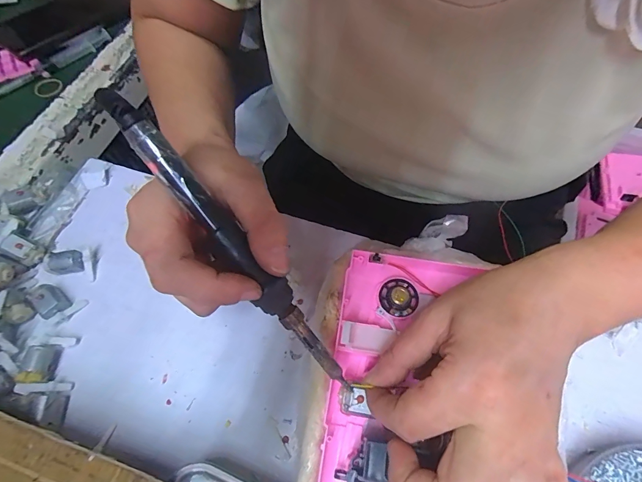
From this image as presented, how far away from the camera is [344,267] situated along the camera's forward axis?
0.844 ft

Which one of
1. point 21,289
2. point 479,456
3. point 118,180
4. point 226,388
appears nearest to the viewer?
point 479,456

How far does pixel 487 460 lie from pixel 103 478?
198 mm

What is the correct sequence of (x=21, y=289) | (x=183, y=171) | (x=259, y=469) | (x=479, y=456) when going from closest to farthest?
(x=479, y=456)
(x=183, y=171)
(x=259, y=469)
(x=21, y=289)

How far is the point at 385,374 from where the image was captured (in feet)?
0.621

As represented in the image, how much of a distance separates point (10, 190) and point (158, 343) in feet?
0.676

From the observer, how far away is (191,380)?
0.259m

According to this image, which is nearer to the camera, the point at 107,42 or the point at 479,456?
the point at 479,456

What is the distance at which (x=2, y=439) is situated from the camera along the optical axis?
204mm

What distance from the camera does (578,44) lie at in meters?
0.174

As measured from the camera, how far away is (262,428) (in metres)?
0.241

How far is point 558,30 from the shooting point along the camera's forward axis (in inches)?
6.81

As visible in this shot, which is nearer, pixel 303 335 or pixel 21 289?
pixel 303 335

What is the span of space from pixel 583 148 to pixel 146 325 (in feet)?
1.129

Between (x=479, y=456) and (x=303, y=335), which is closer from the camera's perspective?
(x=479, y=456)

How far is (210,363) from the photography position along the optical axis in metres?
0.264

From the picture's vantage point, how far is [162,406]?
0.251 meters

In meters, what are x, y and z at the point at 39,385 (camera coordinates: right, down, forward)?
(-0.201, 0.104, 0.248)

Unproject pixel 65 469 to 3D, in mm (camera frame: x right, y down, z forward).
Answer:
(-142, 128, 191)

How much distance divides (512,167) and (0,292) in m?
0.393

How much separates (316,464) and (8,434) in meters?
0.183

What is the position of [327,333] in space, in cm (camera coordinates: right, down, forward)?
(0.5, 6.3, 22.9)

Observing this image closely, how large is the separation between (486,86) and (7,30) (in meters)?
0.584
